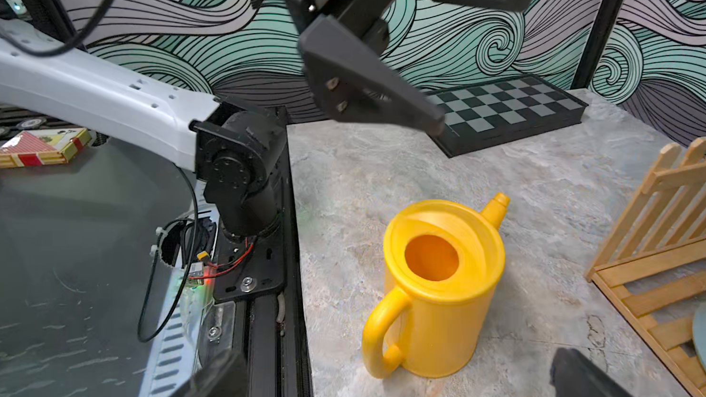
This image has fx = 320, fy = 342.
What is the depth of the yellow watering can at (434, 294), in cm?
26.0
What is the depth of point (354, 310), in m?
0.327
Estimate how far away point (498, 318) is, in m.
0.327
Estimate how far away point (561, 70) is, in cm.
79.3
